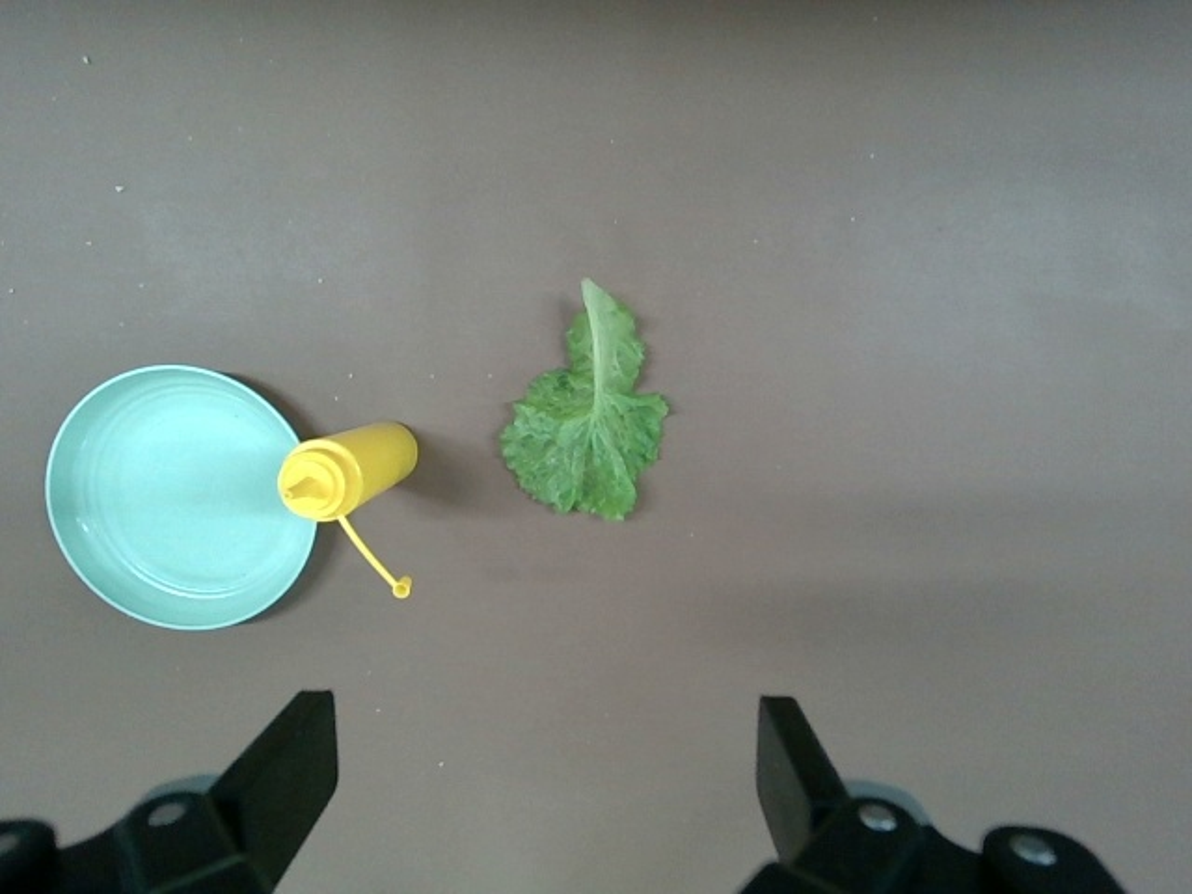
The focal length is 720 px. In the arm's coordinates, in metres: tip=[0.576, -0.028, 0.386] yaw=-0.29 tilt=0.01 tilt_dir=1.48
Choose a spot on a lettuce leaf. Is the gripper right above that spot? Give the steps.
Lettuce leaf: pixel (582, 438)
Going straight down, the gripper lands at: (582, 475)
Error right in the image ≈ 0.000 m
Error up in the image ≈ 0.028 m
Image right, in the arm's axes = (cos(yaw), sin(yaw)) = (cos(-0.29), sin(-0.29)) = (0.958, -0.286)
Image up, in the arm's axes = (-sin(yaw), cos(yaw)) = (0.286, 0.958)
Move = error right * image right + error up * image up = 0.000 * (0.958, -0.286) + 0.028 * (0.286, 0.958) = (0.008, 0.027) m
Goal = tip + move = (0.576, -0.028) + (0.008, 0.027) = (0.584, -0.001) m
Length of the move = sqrt(0.008^2 + 0.027^2) = 0.028 m
Lined up (within 0.02 m)? 0.028 >= 0.02, so no
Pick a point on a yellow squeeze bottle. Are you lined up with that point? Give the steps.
Yellow squeeze bottle: pixel (332, 474)
Going straight down, the gripper lands at: (582, 475)
Error right in the image ≈ -0.134 m
Error up in the image ≈ 0.023 m
Image right, in the arm's axes = (cos(yaw), sin(yaw)) = (cos(-0.29), sin(-0.29)) = (0.958, -0.286)
Image up, in the arm's axes = (-sin(yaw), cos(yaw)) = (0.286, 0.958)
Move = error right * image right + error up * image up = -0.134 * (0.958, -0.286) + 0.023 * (0.286, 0.958) = (-0.122, 0.060) m
Goal = tip + move = (0.576, -0.028) + (-0.122, 0.060) = (0.454, 0.032) m
Length of the move = sqrt((-0.122)^2 + 0.060^2) = 0.136 m
Lined up (within 0.02 m)? 0.136 >= 0.02, so no
